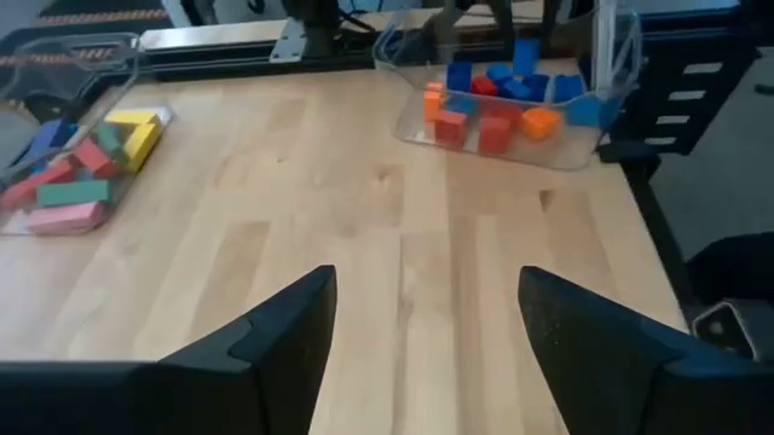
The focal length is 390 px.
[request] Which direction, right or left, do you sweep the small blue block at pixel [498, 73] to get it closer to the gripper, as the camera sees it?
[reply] Left.
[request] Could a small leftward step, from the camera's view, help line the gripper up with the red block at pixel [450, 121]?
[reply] No.
